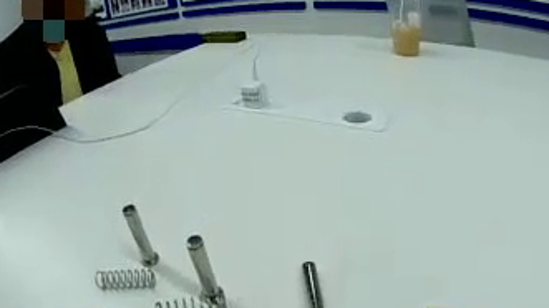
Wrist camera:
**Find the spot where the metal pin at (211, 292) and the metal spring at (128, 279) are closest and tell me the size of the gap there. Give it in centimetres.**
4.6 centimetres

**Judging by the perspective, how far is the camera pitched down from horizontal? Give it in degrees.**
29 deg

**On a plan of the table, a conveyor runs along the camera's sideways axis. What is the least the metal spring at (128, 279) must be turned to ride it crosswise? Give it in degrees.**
89 deg

